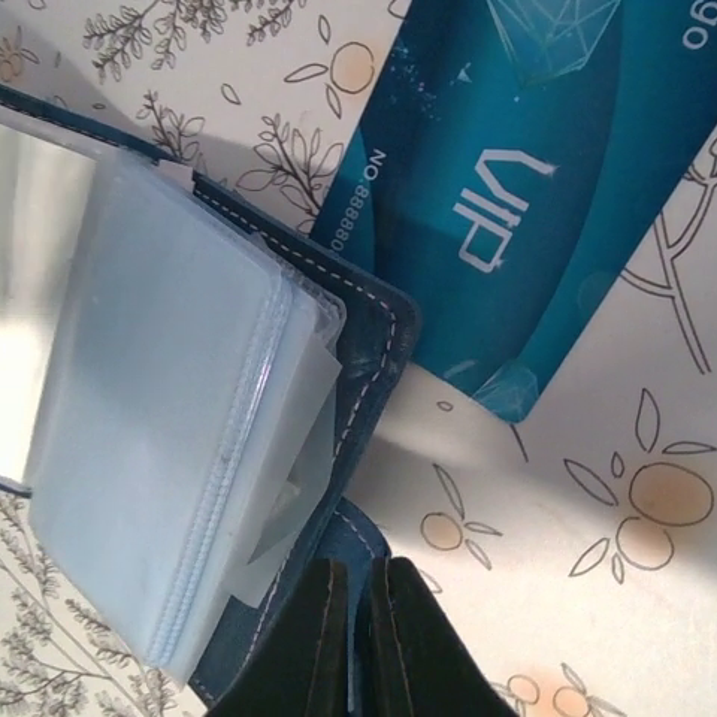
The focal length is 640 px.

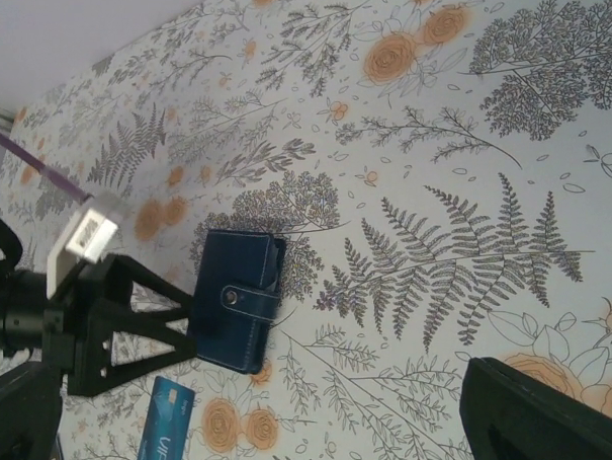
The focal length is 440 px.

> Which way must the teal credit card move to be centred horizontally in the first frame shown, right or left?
left
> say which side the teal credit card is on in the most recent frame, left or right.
left
